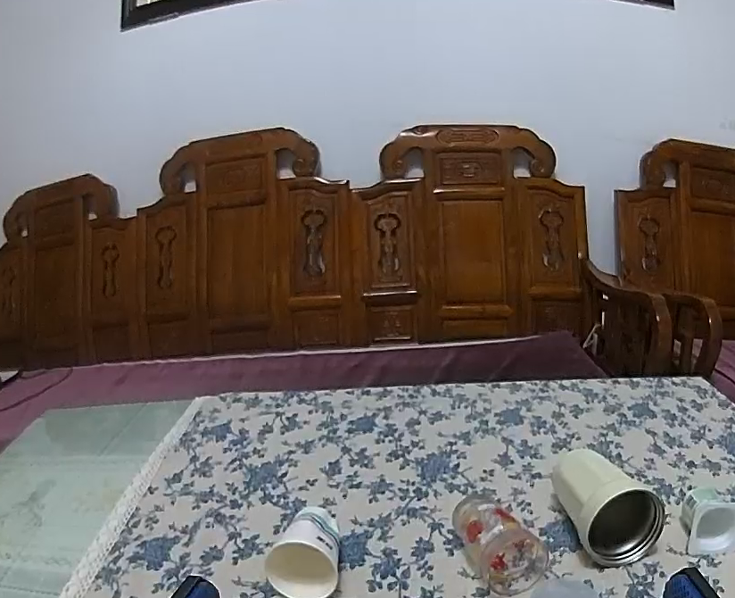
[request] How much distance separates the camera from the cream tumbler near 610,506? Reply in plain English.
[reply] It's about 0.49 meters away.
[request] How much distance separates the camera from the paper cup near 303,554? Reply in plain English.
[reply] It's about 0.46 meters away.
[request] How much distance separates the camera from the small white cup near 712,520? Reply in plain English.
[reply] It's about 0.45 meters away.
